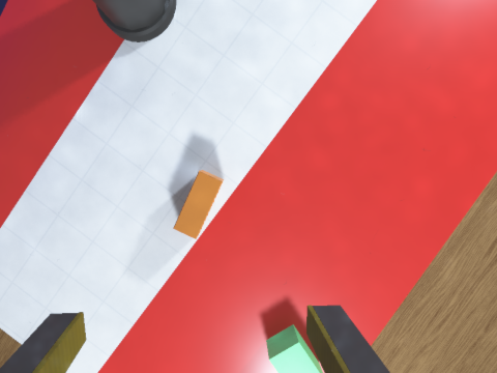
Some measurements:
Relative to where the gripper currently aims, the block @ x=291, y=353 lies 9.2cm to the right and 16.5cm down.
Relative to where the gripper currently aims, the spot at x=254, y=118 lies 5.4cm to the right and 9.2cm up.
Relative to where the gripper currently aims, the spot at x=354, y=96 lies 16.6cm to the right and 11.6cm up.
